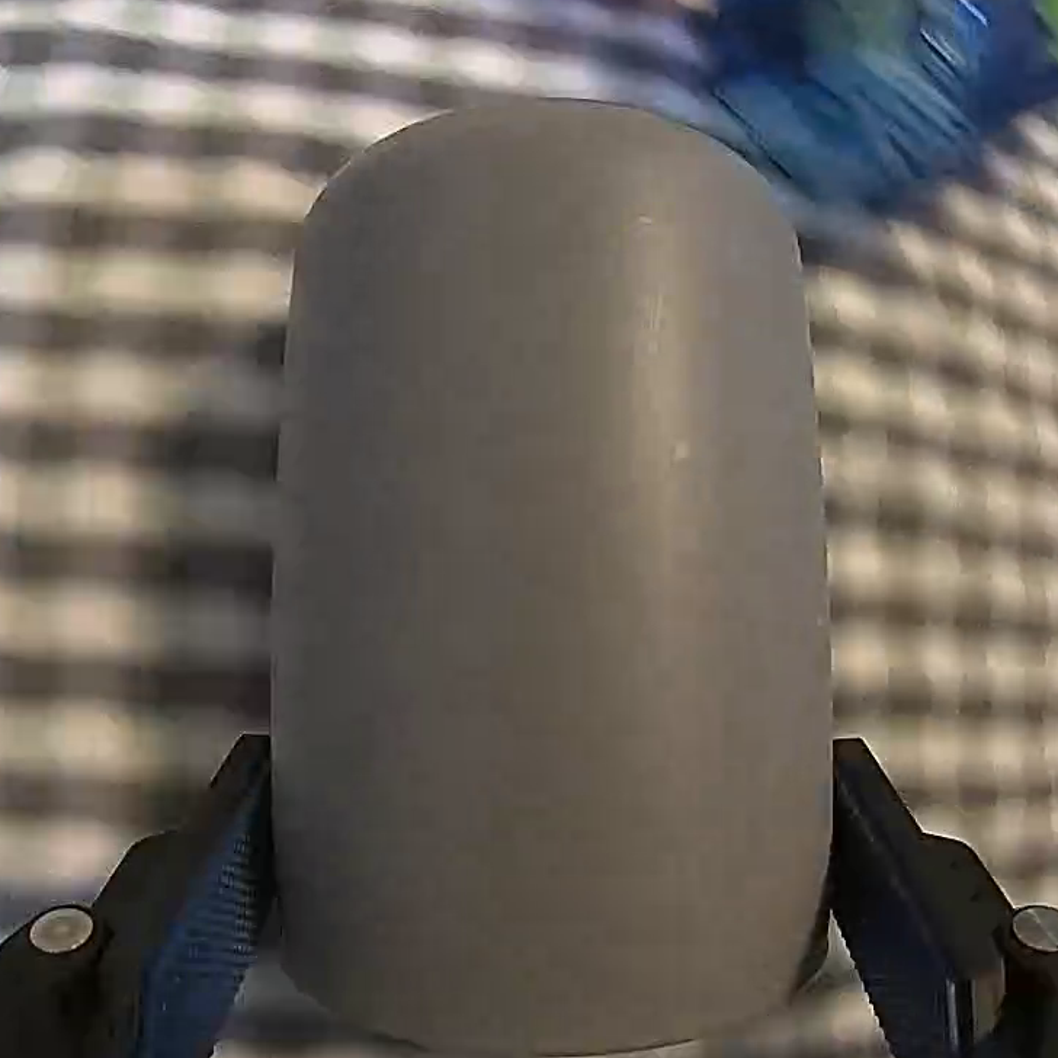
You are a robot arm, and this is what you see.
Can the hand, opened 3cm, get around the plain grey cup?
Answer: no
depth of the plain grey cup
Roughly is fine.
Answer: about 8cm
